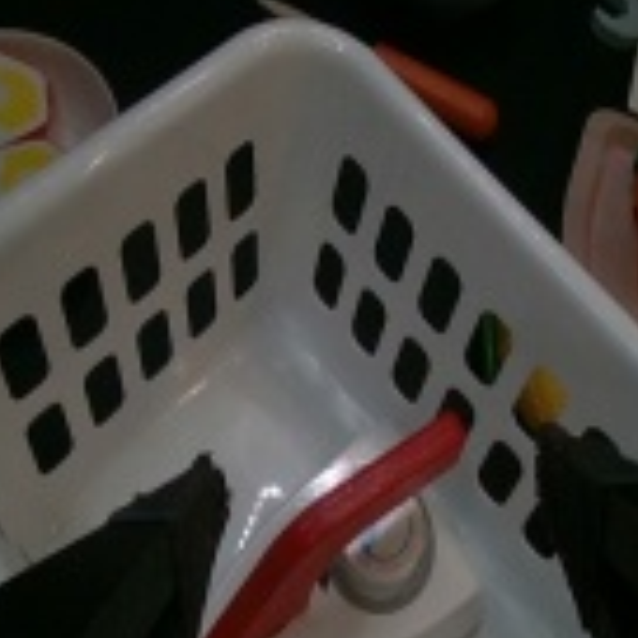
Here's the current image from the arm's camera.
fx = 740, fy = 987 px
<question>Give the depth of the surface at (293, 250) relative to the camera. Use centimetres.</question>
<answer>34.1</answer>
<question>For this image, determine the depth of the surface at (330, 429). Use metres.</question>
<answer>0.338</answer>
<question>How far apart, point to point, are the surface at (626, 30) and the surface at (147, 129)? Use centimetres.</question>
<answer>37.2</answer>
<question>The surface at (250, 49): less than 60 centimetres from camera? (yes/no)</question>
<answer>yes</answer>
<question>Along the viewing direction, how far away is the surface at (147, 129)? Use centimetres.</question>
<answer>25.6</answer>
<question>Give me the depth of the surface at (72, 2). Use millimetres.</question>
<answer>443</answer>
